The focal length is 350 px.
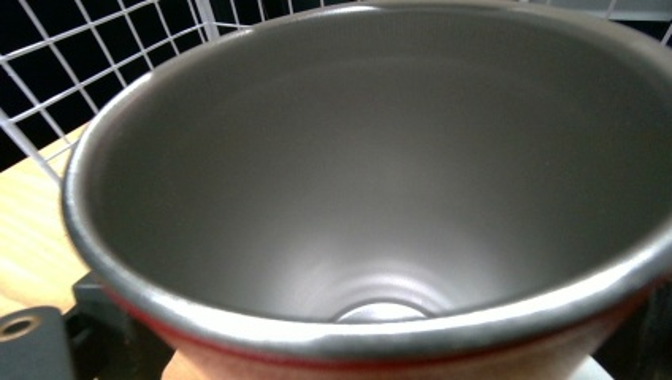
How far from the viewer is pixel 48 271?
0.805ft

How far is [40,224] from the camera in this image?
283mm

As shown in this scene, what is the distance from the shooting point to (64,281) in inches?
9.37

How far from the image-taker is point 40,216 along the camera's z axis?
0.290 metres

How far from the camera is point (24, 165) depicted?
1.154ft

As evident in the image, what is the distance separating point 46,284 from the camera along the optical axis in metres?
0.237

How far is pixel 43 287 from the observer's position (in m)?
0.236
